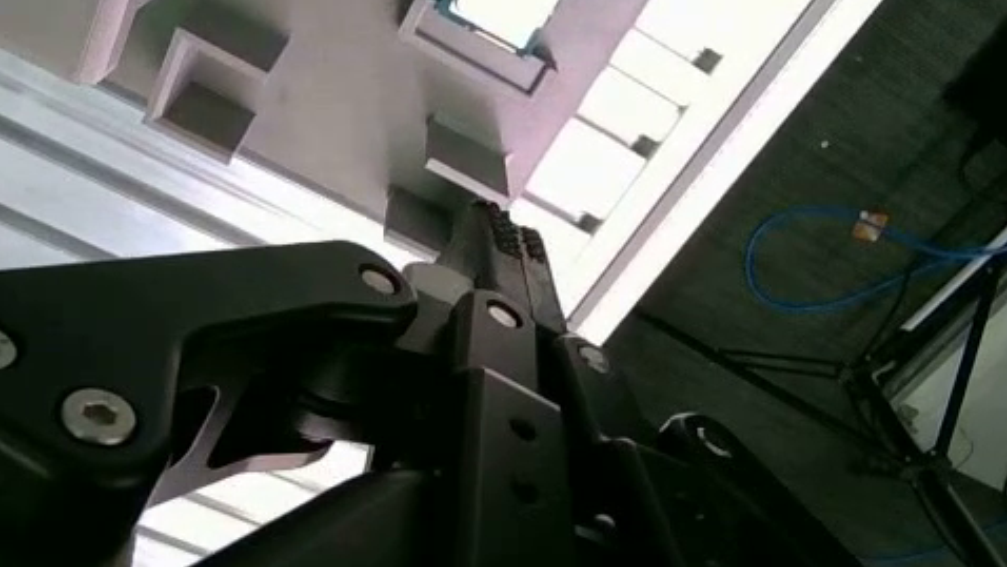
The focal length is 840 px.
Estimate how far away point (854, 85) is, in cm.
116.2
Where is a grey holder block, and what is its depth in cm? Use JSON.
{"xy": [479, 169], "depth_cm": 30.7}
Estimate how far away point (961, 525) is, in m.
1.058
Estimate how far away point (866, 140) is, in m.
1.206
